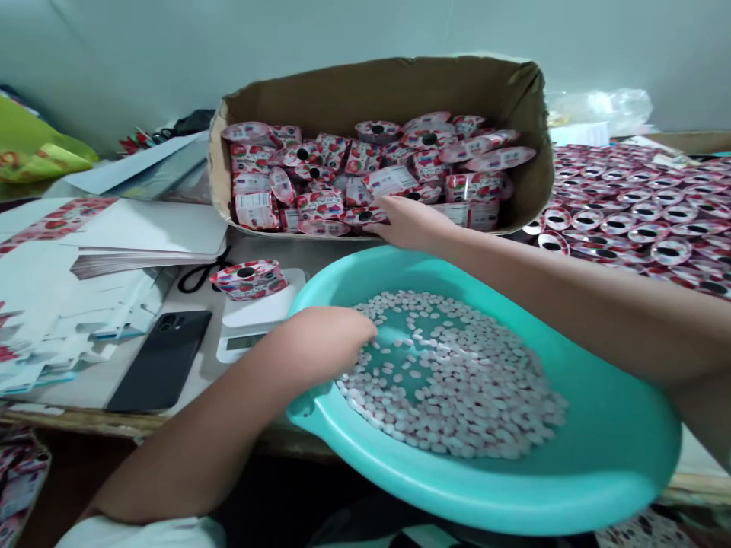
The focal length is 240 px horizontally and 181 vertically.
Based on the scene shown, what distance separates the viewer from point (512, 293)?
25.8cm

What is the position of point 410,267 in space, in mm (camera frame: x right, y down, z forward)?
(63, -13, 355)

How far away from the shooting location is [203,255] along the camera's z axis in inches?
14.35

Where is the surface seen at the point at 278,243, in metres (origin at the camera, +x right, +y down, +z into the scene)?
(-0.188, -0.088, 0.493)

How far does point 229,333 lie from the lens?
310 millimetres

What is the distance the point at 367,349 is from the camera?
31.4 centimetres

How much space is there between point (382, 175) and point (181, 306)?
456mm

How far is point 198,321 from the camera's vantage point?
34.1 centimetres

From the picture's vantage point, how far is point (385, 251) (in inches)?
12.86

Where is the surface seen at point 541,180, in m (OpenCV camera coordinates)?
(0.247, -0.179, 0.375)

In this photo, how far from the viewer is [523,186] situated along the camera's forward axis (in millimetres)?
424

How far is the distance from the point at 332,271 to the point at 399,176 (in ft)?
0.892

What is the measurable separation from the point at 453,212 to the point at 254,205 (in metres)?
0.342

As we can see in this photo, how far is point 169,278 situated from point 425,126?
1.908 ft

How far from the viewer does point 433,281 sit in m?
0.378

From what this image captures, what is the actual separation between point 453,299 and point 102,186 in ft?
2.517

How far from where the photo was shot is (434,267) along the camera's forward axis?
357mm
